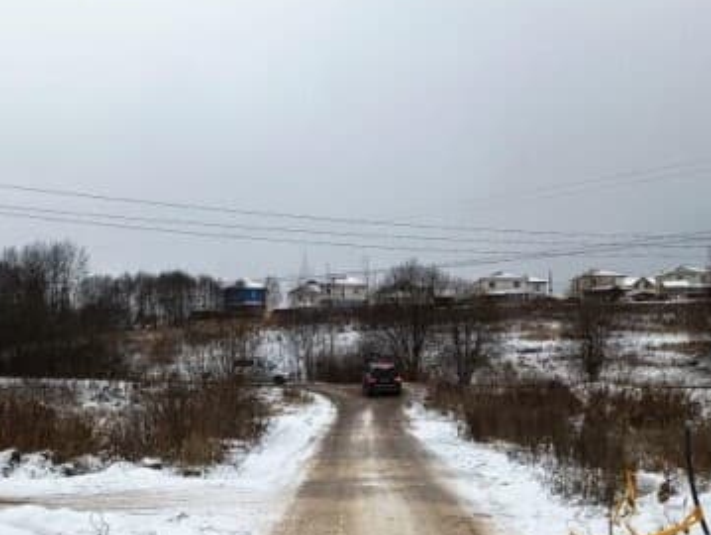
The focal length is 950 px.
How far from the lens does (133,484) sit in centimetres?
1748

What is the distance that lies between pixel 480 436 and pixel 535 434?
11.3 ft

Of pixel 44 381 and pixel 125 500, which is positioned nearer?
pixel 125 500

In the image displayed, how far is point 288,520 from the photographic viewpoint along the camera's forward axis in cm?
1297

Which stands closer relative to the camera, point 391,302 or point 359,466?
point 359,466

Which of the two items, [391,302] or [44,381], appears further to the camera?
[391,302]

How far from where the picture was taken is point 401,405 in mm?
38800

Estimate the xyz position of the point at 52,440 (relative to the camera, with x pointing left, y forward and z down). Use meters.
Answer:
(6.46, 20.31, 3.73)

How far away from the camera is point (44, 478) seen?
1835 cm

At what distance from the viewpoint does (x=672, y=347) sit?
61384 millimetres

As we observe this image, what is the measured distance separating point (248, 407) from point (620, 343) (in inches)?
1664

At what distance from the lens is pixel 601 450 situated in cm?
1618

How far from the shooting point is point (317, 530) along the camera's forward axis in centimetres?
1207

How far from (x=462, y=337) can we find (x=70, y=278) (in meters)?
37.2

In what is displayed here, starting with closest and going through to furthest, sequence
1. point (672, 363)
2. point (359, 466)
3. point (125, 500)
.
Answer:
point (125, 500), point (359, 466), point (672, 363)

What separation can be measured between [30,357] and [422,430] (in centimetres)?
3728

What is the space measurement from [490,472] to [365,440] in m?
7.48

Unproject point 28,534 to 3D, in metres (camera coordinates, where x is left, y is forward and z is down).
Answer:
(3.39, 9.77, 2.77)

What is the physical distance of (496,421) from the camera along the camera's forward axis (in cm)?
2401

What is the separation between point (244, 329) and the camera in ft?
256

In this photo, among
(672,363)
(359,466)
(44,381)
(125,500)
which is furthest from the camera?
(672,363)

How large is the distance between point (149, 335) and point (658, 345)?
40.8 meters

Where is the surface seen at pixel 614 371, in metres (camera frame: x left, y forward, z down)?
(-14.94, 53.91, 6.03)
